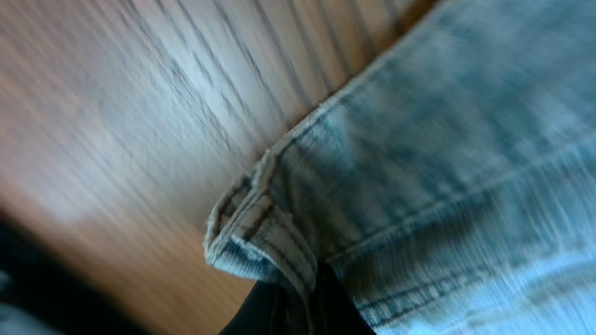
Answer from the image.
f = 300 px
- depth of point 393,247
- 98 mm
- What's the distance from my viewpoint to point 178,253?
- 134 mm
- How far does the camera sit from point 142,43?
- 82 mm
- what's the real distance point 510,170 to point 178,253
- 129 mm
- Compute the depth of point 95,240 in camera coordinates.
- 138 mm
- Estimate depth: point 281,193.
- 94 mm
